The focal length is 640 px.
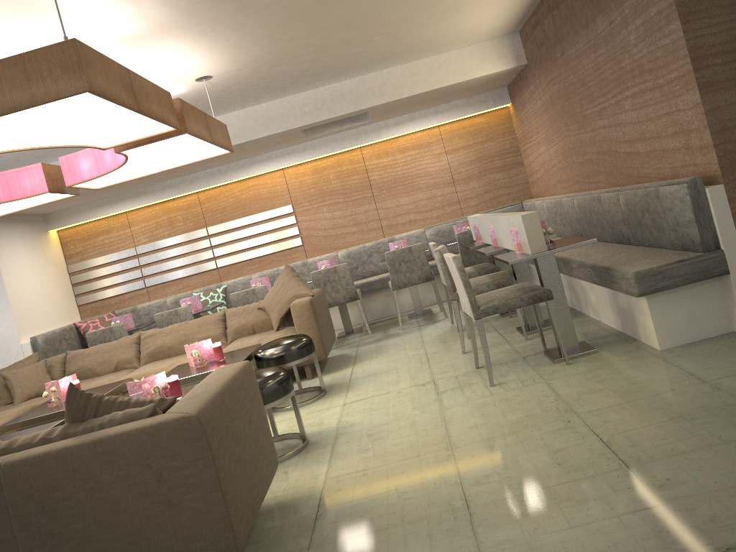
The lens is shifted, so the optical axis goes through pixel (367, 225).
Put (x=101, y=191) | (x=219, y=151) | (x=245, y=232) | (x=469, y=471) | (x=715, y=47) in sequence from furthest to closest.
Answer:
(x=245, y=232)
(x=101, y=191)
(x=219, y=151)
(x=715, y=47)
(x=469, y=471)

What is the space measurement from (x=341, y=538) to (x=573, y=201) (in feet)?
12.5

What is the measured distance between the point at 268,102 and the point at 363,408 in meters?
3.55

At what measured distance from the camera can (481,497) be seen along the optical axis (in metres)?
2.30

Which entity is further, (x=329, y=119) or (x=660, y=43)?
(x=329, y=119)

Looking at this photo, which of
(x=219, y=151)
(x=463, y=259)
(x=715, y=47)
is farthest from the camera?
(x=463, y=259)

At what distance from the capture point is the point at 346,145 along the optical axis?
7.41 metres

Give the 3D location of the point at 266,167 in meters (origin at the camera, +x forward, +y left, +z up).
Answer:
(7.44, 1.19, 0.69)

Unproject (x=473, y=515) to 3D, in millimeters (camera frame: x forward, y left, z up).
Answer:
(2186, -362, -997)

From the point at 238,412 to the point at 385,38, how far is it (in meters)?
3.66

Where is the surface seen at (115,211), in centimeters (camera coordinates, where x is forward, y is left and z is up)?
(750, 298, 17)

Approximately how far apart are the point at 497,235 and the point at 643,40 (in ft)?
5.23

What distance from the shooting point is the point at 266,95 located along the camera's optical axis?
6.04 metres

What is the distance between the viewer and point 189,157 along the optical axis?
15.8ft

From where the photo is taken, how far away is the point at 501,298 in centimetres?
362

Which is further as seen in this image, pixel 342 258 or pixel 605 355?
pixel 342 258

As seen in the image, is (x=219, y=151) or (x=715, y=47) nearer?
(x=715, y=47)

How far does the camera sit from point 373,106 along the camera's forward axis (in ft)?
20.7

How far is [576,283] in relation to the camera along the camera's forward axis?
15.5 ft

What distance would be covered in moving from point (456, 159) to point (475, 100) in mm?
715

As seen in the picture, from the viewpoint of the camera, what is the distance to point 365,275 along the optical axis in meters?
7.42

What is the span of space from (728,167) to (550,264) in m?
1.06

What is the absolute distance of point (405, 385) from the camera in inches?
161
